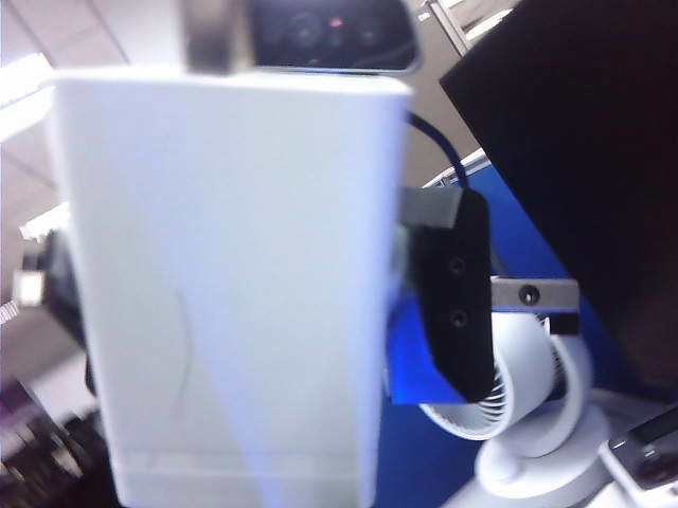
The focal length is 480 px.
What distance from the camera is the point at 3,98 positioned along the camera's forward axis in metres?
2.666
